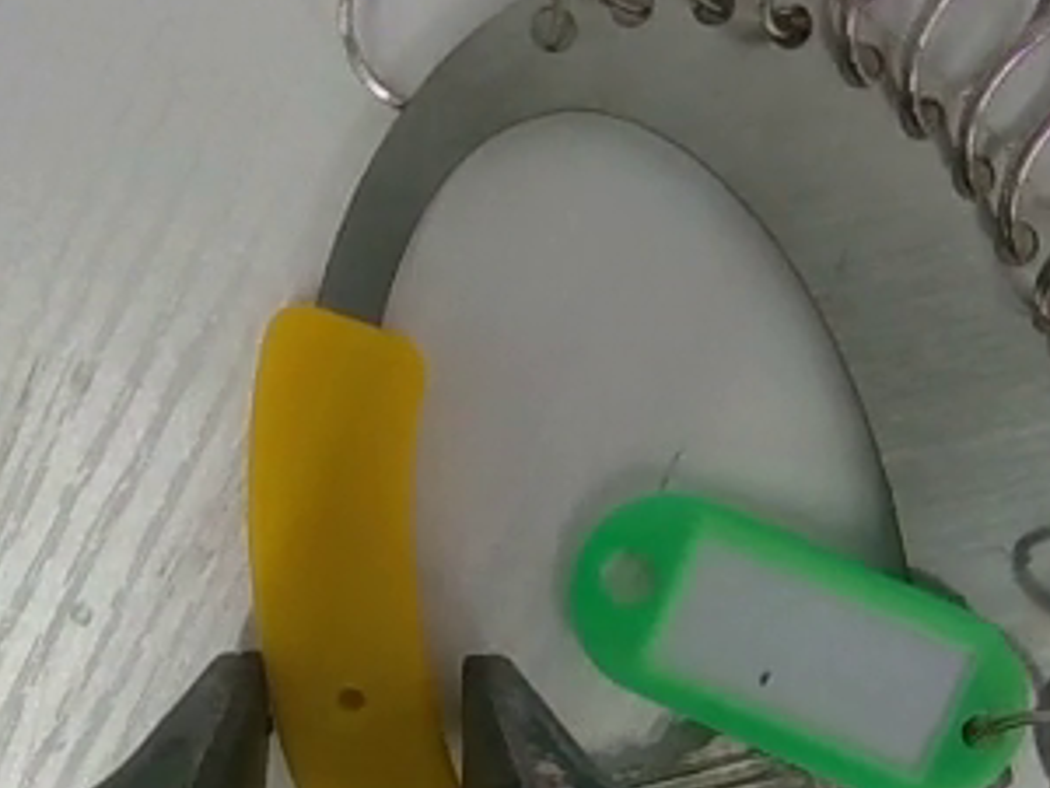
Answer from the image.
- Report the depth value at the green-tagged key. Use a full sentence.
- Along the camera's viewing axis, the green-tagged key is 5.5 in out.
- In the real world, how wide is the green-tagged key? Use a full sentence.
- Width-wise, the green-tagged key comes in at 0.8 in.
- What's the span of the green-tagged key along its longest direction? Use a full sentence.
- End to end, the green-tagged key spans about 1.9 in.
